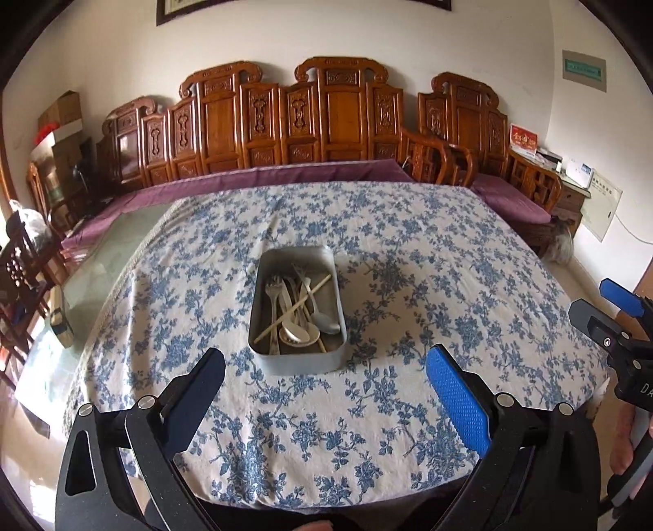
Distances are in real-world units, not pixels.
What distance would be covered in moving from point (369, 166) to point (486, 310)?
1.041 metres

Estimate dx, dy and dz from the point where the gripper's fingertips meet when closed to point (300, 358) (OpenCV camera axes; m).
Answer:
(-0.030, 0.057, 0.148)

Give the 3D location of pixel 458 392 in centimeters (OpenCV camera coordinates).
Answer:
(5.1, 4.5, 8.1)

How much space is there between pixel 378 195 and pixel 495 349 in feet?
1.770

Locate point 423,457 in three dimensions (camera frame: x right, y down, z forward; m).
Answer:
(0.114, 0.210, 0.222)

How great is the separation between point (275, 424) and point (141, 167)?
1.733 meters

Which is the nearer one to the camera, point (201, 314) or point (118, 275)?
point (201, 314)

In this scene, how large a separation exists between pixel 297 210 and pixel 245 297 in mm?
315

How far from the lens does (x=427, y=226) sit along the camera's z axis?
0.580 m

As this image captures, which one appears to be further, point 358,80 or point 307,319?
point 358,80

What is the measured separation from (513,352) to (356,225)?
1.421ft

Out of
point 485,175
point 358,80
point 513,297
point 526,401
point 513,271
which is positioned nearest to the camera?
point 526,401

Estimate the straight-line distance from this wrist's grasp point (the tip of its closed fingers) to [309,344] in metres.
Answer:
0.222

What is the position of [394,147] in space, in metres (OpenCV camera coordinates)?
(0.393, -0.754, 1.271)

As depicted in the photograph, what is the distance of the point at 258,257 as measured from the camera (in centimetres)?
49.3

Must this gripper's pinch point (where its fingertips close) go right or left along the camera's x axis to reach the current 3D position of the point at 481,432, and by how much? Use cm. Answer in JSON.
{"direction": "right", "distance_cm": 5.1}

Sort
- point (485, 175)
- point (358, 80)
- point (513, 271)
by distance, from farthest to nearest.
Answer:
point (485, 175)
point (358, 80)
point (513, 271)

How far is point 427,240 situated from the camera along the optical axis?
536 mm

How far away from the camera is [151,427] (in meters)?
0.055

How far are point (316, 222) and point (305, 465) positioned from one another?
0.501m

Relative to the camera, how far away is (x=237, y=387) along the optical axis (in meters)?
0.296

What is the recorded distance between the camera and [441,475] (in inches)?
7.89

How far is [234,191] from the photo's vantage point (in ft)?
2.450

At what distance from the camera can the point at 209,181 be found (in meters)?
1.163

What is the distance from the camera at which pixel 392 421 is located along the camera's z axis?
0.855 feet

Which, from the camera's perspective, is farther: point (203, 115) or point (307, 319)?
point (203, 115)

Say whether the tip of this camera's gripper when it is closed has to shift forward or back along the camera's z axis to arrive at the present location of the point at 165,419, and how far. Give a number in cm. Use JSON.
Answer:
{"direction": "back", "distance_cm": 7.0}
